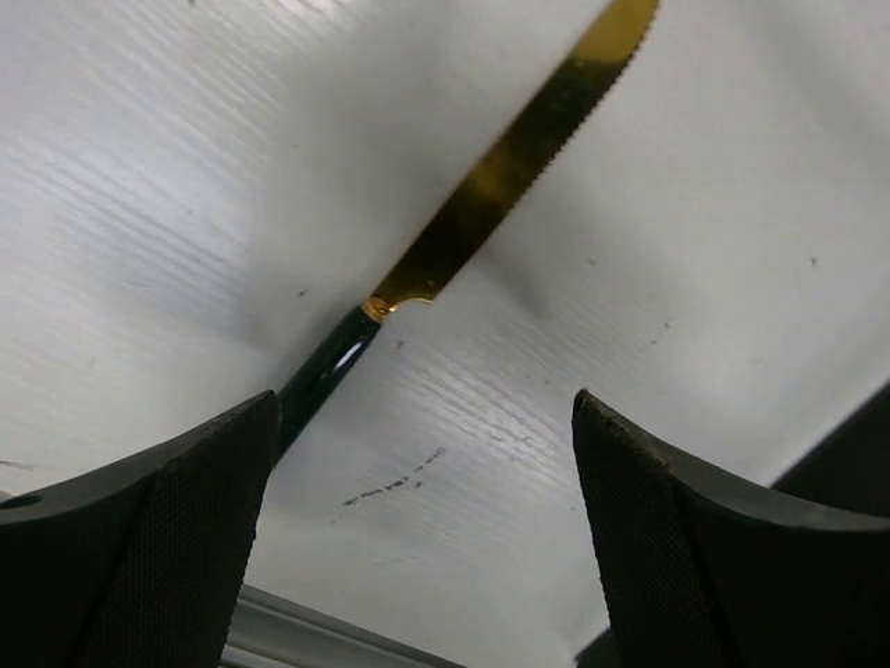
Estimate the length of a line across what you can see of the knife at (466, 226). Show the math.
Actual size ≈ 1.5 cm
Edge pixels: (442, 206), (483, 241)
Size in pixels = √((483 − 442)² + (241 − 206)²) = 54 px
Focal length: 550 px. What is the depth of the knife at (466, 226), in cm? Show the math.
Depth = focal length × actual size ÷ size in pixels = 550 × 1.5 ÷ 54 = 15.3 cm
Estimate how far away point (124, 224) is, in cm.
14.0
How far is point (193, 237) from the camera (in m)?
0.144
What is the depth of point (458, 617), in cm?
22.4
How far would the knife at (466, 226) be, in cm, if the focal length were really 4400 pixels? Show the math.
Depth = focal length × actual size ÷ size in pixels = 4400 × 1.5 ÷ 54 = 122.2 cm
